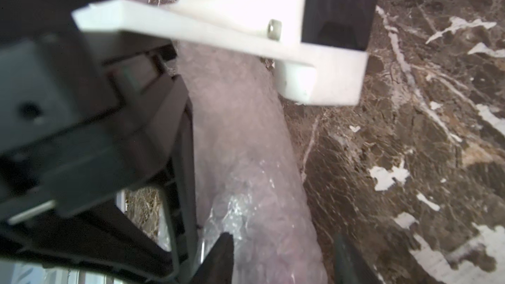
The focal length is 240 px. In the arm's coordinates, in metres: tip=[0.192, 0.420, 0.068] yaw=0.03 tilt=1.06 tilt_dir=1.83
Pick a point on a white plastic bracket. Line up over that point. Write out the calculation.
White plastic bracket: pixel (238, 16)
Where the gripper would land: (288, 246)
Offset right in the image ≈ 0.005 m (as if seen from straight overhead; perspective puts the point's pixel left of the landing spot)
Offset up in the image ≈ 0.062 m
Image right, in the arm's axes = (cos(yaw), sin(yaw)) = (cos(0.03), sin(0.03)) = (1.000, 0.030)
Image up, in the arm's axes = (-sin(yaw), cos(yaw)) = (-0.030, 1.000)
Move = offset right × image right + offset up × image up = 0.005 × (1.000, 0.030) + 0.062 × (-0.030, 1.000) = (0.003, 0.062) m
New position = tip + move = (0.192, 0.420) + (0.003, 0.062) = (0.195, 0.482) m
Length of the move = √(0.003² + 0.062²) = 0.062 m
Lined up to begin with (within 0.02 m)? 0.062 ≥ 0.02, so no
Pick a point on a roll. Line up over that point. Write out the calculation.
Roll: pixel (256, 191)
Where the gripper would land: (288, 246)
Offset right in the image ≈ -0.015 m
Offset up in the image ≈ 0.021 m
Image right, in the arm's axes = (cos(yaw), sin(yaw)) = (cos(0.03), sin(0.03)) = (1.000, 0.030)
Image up, in the arm's axes = (-sin(yaw), cos(yaw)) = (-0.030, 1.000)
Move = offset right × image right + offset up × image up = -0.015 × (1.000, 0.030) + 0.021 × (-0.030, 1.000) = (-0.016, 0.021) m
New position = tip + move = (0.192, 0.420) + (-0.016, 0.021) = (0.176, 0.441) m
Length of the move = √((-0.016)² + 0.021²) = 0.026 m
Lined up to begin with (within 0.02 m)? 0.026 ≥ 0.02, so no
